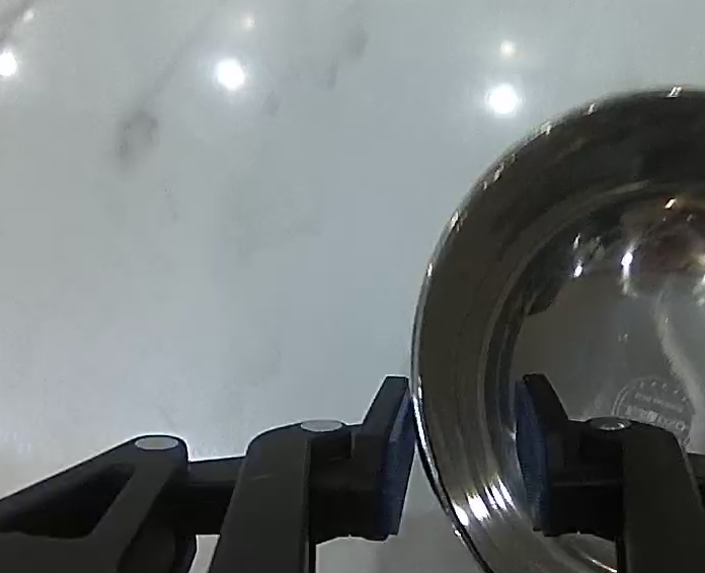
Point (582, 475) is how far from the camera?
Depth: 0.095 m.
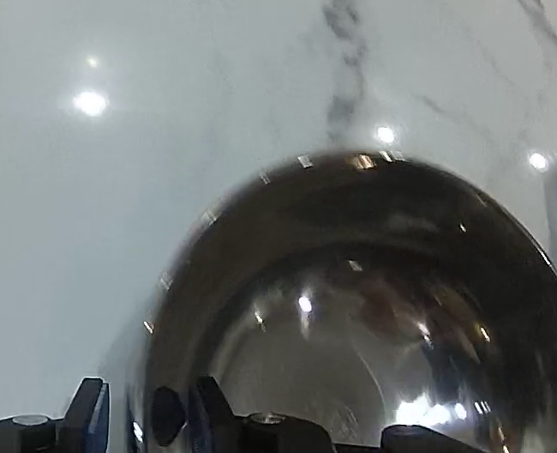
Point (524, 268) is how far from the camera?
Depth: 0.179 m.
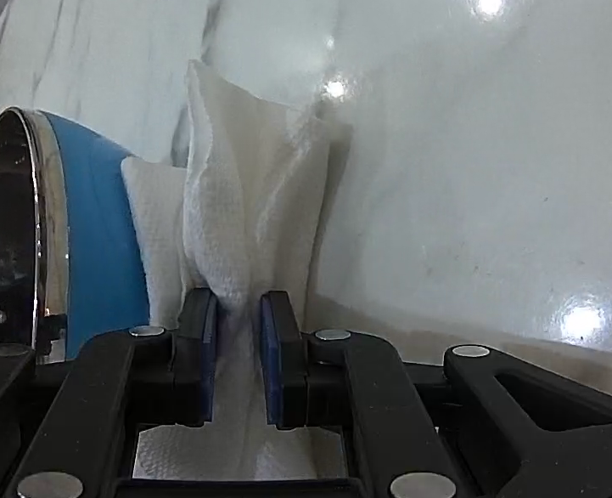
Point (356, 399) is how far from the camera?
Depth: 0.081 m.
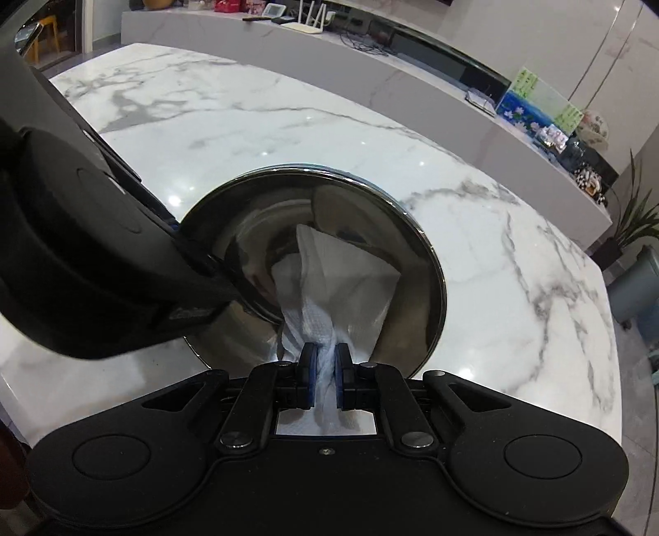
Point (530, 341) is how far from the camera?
Depth: 0.205 m.
